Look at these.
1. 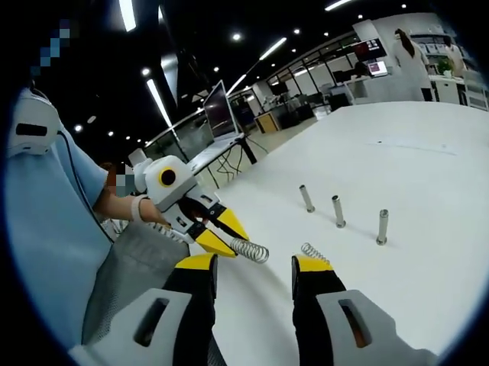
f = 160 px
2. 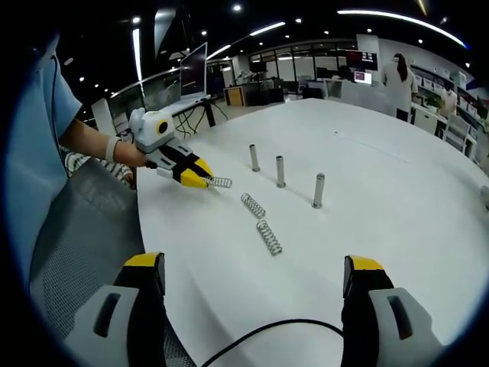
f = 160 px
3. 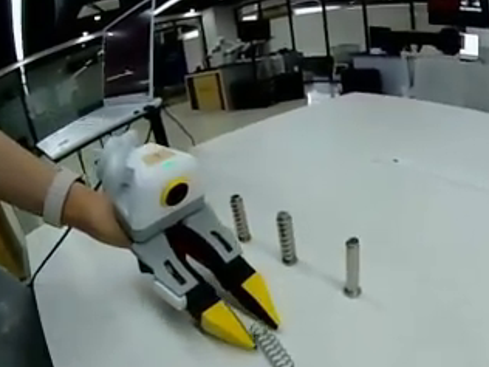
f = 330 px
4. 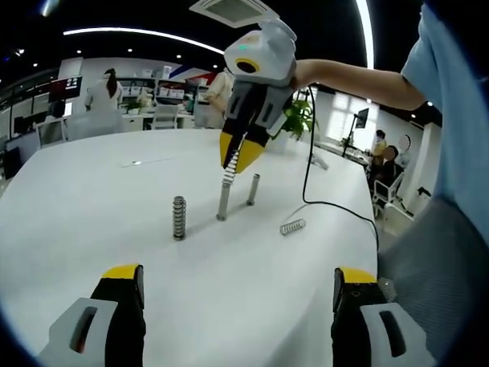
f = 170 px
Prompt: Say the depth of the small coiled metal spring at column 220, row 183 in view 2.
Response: The small coiled metal spring at column 220, row 183 in view 2 appears at a camera distance of 26.6 cm.

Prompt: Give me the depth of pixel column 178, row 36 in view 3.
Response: The z-distance from the camera to pixel column 178, row 36 in view 3 is 568.5 cm.

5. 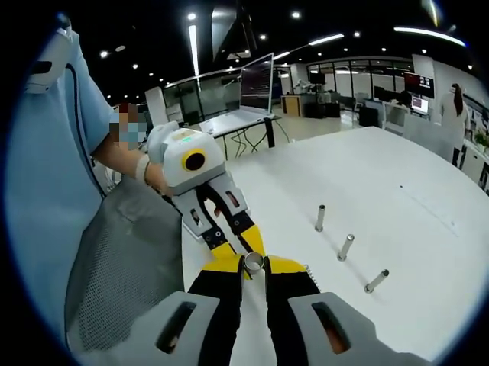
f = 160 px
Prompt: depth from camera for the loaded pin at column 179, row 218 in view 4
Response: The z-distance from the camera to the loaded pin at column 179, row 218 in view 4 is 18.3 cm.

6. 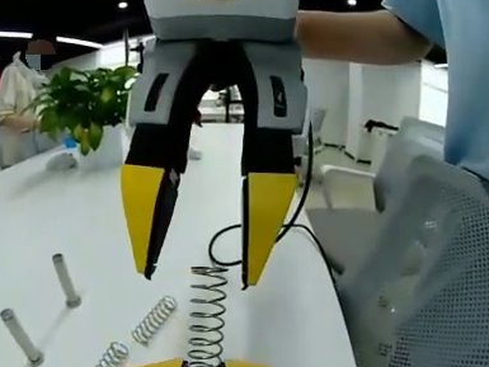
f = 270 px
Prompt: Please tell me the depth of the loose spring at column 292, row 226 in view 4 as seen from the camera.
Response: The loose spring at column 292, row 226 in view 4 sits 25.6 cm from the camera.

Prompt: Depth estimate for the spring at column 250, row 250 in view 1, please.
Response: The distance from the camera to the spring at column 250, row 250 in view 1 comes out to 14.0 cm.

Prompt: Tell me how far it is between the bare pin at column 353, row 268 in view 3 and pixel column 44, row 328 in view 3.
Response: The real-world distance between the bare pin at column 353, row 268 in view 3 and pixel column 44, row 328 in view 3 is approximately 35.1 cm.

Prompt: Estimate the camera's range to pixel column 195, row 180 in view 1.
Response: Pixel column 195, row 180 in view 1 has a depth from the camera of 23.9 cm.

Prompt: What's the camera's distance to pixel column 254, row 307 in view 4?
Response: The distance between the lens and pixel column 254, row 307 in view 4 is 13.0 cm.

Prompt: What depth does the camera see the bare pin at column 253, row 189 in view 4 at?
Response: Seen from the camera, the bare pin at column 253, row 189 in view 4 lies at a depth of 30.3 cm.

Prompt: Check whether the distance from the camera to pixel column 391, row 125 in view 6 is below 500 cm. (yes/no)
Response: yes

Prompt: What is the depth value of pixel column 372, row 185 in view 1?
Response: The distance from the camera to pixel column 372, row 185 in view 1 comes out to 25.5 cm.

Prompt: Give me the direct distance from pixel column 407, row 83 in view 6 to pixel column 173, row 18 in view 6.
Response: Going straight from pixel column 407, row 83 in view 6 to pixel column 173, row 18 in view 6 covers 491.6 cm.

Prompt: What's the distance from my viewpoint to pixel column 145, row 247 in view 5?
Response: The image puts pixel column 145, row 247 in view 5 at a depth of 23.9 cm.

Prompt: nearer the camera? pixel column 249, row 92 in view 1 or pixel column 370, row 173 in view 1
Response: Out of pixel column 249, row 92 in view 1 and pixel column 370, row 173 in view 1, closest to the camera is pixel column 370, row 173 in view 1.

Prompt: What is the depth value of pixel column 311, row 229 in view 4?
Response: Along the camera's viewing axis, pixel column 311, row 229 in view 4 is 27.4 cm out.

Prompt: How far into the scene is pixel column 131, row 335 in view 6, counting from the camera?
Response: Pixel column 131, row 335 in view 6 appears at a camera distance of 18.1 cm.

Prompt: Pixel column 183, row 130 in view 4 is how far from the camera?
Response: The estimated depth of pixel column 183, row 130 in view 4 from the camera is 107.0 cm.

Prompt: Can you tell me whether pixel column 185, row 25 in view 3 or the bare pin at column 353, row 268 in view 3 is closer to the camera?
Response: When pixel column 185, row 25 in view 3 and the bare pin at column 353, row 268 in view 3 are compared by distance to the camera, the closer is the bare pin at column 353, row 268 in view 3.

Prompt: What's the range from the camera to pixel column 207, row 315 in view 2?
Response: The depth of pixel column 207, row 315 in view 2 is 13.5 cm.

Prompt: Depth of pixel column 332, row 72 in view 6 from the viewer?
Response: The distance from the camera to pixel column 332, row 72 in view 6 is 464.4 cm.

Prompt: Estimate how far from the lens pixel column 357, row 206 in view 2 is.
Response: The camera sees pixel column 357, row 206 in view 2 at a depth of 22.0 cm.

